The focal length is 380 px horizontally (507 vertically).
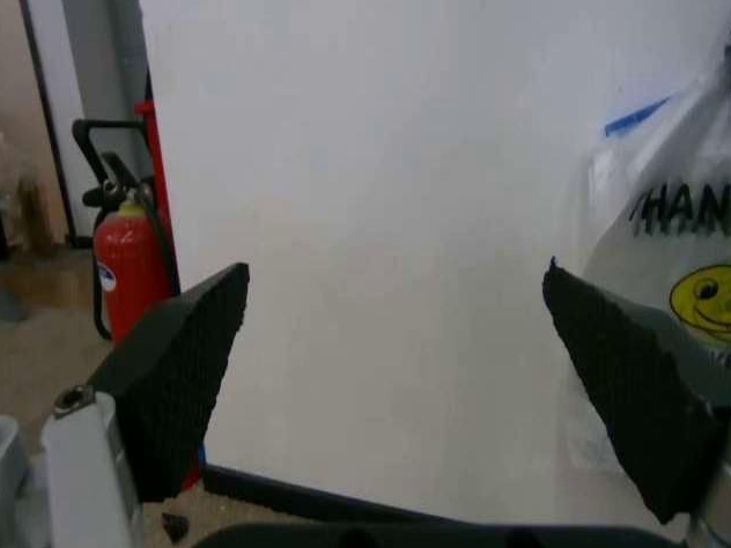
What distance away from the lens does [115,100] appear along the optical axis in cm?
263.7

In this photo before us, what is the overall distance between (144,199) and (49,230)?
103.25 inches

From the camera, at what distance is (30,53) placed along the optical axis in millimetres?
2389

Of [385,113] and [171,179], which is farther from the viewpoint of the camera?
[171,179]

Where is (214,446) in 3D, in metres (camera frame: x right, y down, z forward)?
(-0.285, 0.244, 0.701)

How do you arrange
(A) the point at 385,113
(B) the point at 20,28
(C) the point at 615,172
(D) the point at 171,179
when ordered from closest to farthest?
1. (C) the point at 615,172
2. (A) the point at 385,113
3. (D) the point at 171,179
4. (B) the point at 20,28

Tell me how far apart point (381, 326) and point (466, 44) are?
1.008 ft

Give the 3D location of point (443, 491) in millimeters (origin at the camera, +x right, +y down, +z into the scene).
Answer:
(125, 263, 602)

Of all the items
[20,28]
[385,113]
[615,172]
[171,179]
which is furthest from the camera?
[20,28]

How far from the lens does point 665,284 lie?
43.2cm

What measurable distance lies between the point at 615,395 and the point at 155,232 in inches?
27.10

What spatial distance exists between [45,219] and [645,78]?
3.285 meters

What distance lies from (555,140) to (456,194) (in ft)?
0.415

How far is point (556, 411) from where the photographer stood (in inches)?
20.76

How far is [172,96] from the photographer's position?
0.569 metres

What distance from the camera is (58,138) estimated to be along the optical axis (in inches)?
98.54

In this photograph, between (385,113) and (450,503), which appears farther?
(450,503)

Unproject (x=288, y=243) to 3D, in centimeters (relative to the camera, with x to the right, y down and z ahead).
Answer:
(-11.8, -3.5, 57.4)

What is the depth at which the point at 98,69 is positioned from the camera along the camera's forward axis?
2.552 meters

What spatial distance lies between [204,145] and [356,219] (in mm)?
254

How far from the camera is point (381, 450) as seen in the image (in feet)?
2.011

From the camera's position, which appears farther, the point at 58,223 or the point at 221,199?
the point at 58,223

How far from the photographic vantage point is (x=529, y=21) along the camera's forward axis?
437 mm
